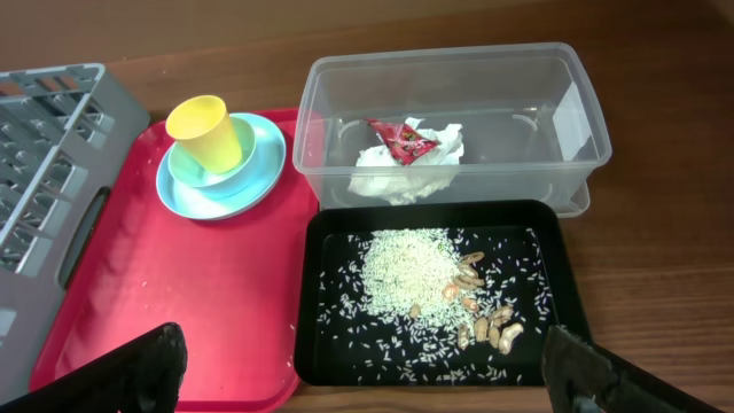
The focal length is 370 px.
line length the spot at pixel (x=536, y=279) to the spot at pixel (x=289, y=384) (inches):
11
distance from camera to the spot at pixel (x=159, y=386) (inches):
3
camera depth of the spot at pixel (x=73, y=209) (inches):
18
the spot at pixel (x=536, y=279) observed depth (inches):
16
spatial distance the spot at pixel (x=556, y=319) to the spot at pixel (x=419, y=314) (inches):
5
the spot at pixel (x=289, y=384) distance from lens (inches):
14
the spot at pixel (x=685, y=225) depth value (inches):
16
